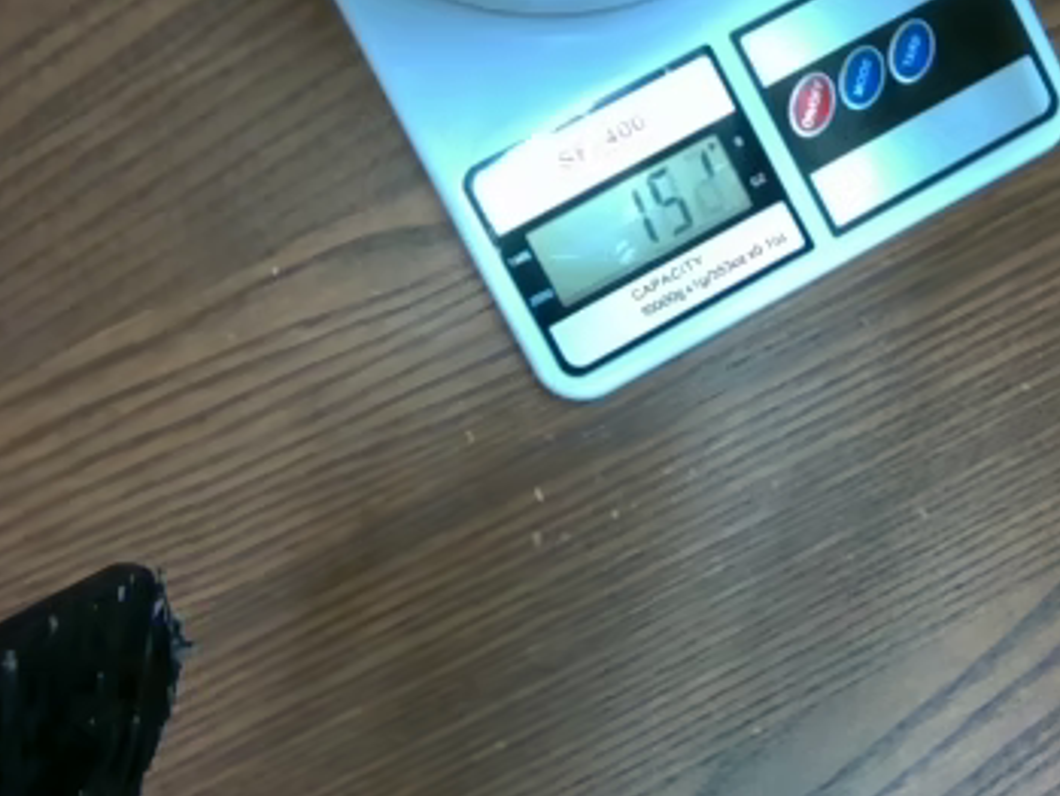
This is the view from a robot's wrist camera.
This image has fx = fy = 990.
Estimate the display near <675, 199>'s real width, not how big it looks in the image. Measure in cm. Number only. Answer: 2.0
